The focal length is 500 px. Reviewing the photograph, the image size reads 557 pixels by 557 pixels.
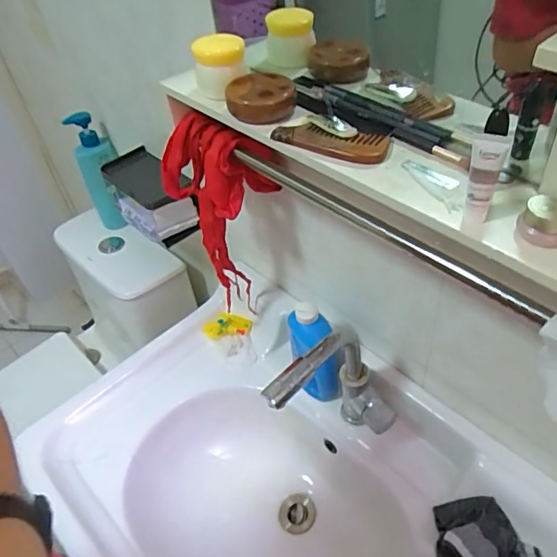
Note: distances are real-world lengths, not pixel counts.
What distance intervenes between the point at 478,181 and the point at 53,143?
1602 mm

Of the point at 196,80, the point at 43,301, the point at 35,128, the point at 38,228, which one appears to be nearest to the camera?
the point at 196,80

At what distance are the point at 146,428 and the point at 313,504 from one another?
12.10 inches

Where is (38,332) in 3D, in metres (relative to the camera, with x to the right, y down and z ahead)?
(-0.968, 0.221, 2.170)

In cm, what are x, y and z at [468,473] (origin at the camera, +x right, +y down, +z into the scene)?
(27.1, 27.7, 68.2)

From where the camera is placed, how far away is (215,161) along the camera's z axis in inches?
25.09

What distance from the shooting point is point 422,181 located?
0.437 metres

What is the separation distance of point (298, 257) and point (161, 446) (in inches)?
15.04

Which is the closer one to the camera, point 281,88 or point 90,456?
point 281,88

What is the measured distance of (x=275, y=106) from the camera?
1.731 ft

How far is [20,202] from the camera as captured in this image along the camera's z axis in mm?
1923

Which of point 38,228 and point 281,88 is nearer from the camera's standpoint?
point 281,88

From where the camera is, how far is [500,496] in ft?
2.133

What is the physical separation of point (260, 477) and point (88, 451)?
0.277m

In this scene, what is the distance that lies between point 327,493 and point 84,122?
91.5 centimetres

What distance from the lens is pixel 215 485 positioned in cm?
84.5

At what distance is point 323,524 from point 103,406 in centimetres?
41.4

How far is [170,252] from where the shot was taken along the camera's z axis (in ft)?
3.926

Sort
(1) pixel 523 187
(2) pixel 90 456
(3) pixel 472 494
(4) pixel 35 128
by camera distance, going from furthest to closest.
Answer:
1. (4) pixel 35 128
2. (2) pixel 90 456
3. (3) pixel 472 494
4. (1) pixel 523 187

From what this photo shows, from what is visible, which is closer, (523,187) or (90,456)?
(523,187)

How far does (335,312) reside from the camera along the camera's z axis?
2.728 ft

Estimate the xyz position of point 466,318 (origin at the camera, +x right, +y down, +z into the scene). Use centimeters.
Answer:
(23.2, 4.9, 58.7)

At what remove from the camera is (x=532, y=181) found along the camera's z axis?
416 mm
